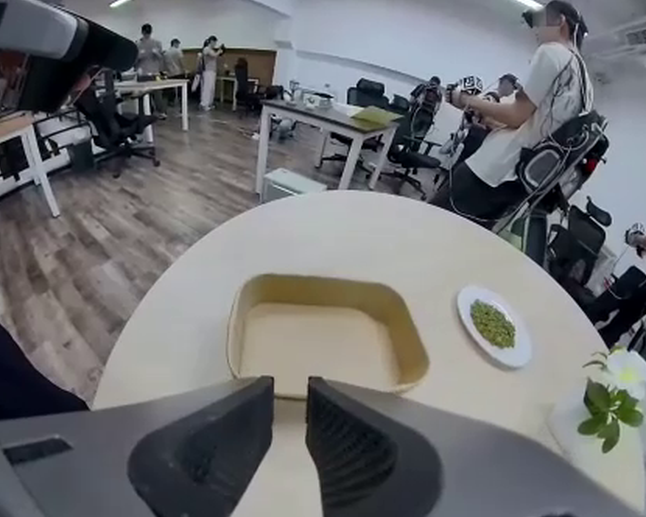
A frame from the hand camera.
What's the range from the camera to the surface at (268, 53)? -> 3.925 meters
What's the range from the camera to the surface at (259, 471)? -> 0.145 meters
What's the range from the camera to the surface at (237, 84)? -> 4.087 meters
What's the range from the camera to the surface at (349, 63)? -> 3.731 meters
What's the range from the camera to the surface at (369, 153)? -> 3.169 meters
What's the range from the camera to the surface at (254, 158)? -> 2.531 meters
